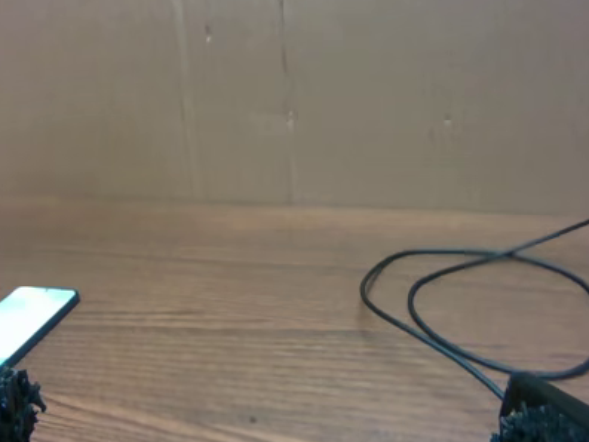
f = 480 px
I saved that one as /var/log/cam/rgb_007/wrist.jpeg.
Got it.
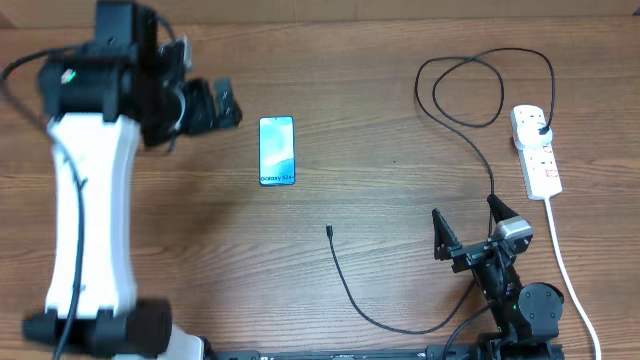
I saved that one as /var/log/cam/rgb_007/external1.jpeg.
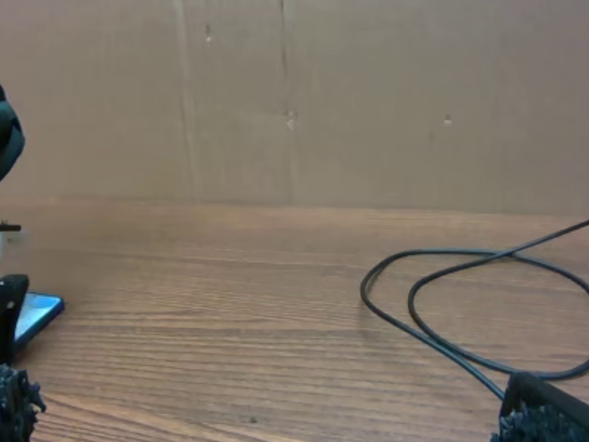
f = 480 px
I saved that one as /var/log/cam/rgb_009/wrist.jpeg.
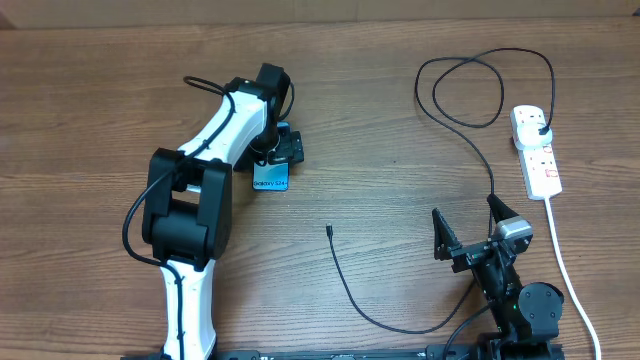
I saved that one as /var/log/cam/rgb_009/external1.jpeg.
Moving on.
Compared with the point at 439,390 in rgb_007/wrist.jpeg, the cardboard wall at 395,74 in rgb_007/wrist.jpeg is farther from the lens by 22.5 centimetres.
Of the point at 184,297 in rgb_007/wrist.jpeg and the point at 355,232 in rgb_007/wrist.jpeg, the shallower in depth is the point at 184,297 in rgb_007/wrist.jpeg.
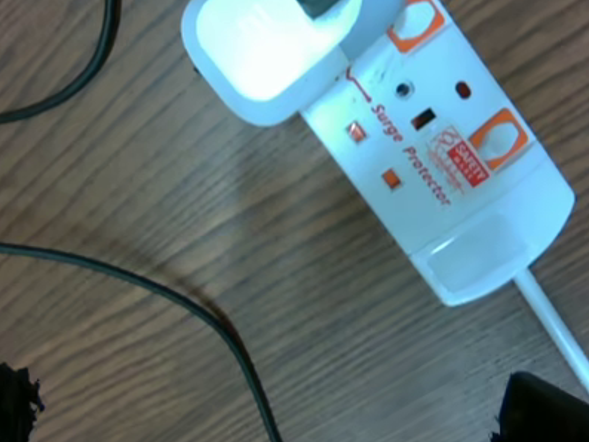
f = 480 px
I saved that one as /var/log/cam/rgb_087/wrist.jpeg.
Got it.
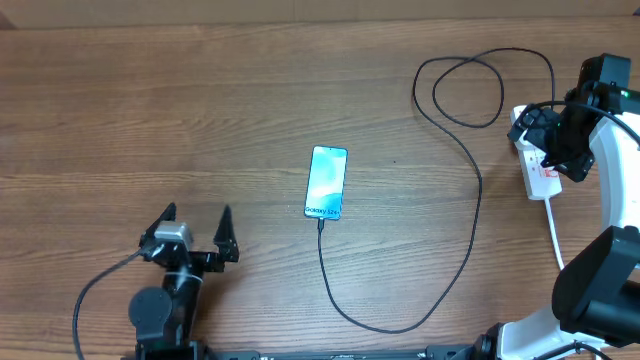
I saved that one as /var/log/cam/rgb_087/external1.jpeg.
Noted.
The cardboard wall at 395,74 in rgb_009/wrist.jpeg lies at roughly 56.8 centimetres from the camera.
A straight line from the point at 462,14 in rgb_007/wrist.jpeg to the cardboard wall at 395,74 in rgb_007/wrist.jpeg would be 9.2 centimetres long.
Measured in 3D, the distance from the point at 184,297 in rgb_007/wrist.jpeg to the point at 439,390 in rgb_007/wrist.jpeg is 24.7 centimetres.
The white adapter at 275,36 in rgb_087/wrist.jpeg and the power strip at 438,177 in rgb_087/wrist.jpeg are 8.2 centimetres apart.
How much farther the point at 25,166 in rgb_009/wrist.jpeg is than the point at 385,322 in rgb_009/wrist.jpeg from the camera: 33.9 centimetres.
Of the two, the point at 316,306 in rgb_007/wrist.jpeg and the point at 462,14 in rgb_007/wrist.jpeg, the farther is the point at 462,14 in rgb_007/wrist.jpeg.
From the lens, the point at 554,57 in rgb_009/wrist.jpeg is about 52.1 centimetres away.
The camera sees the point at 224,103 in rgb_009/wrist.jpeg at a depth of 63.2 centimetres.
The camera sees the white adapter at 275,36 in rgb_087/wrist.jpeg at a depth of 15.2 centimetres.
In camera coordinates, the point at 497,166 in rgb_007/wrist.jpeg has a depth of 58.1 centimetres.
